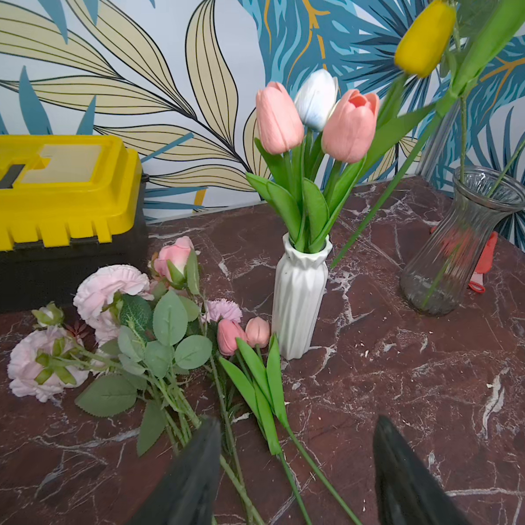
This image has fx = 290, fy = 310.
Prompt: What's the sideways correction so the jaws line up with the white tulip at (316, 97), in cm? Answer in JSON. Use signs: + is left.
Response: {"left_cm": -1.8}

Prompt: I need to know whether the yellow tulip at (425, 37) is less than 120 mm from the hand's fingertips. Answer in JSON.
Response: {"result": false}

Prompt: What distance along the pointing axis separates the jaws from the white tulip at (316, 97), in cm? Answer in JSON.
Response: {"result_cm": 20.4}

